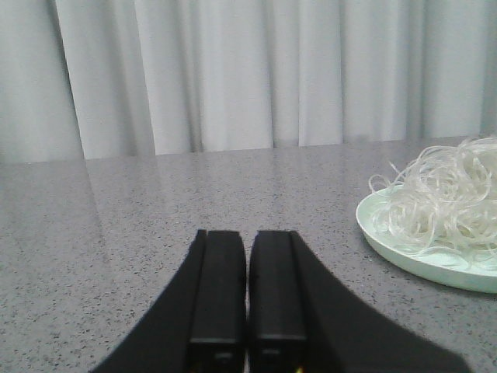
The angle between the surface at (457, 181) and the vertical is 48 deg.
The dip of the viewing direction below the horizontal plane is 19 deg.
